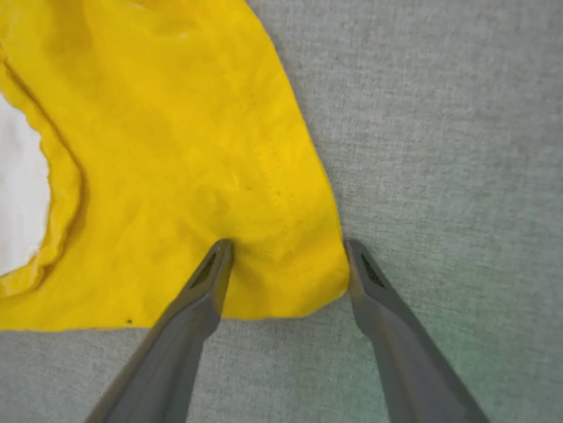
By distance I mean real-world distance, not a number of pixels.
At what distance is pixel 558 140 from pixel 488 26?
39mm

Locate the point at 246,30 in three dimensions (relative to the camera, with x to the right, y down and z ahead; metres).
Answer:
(-0.011, -0.058, 0.092)

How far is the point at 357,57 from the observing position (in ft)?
0.294

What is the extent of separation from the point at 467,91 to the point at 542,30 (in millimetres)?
26

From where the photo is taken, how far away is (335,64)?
3.62 inches

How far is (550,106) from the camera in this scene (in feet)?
0.258

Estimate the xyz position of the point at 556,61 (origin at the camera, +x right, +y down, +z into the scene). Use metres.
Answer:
(0.078, -0.042, 0.077)

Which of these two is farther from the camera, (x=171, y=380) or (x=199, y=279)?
(x=199, y=279)

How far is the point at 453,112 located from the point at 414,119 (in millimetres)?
11

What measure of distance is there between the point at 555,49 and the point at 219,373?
148 mm

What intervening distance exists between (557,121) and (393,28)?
0.179 feet

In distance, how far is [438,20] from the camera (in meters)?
0.082

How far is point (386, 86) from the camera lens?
9.0cm

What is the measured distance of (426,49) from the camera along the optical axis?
8.4 cm

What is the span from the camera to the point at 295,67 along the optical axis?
94mm

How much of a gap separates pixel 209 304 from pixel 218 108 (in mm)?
60

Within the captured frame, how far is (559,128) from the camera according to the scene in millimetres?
79

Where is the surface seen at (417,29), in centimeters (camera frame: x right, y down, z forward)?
(4.0, -5.4, 8.3)

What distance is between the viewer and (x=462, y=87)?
0.275 feet

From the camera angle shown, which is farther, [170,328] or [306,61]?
[306,61]
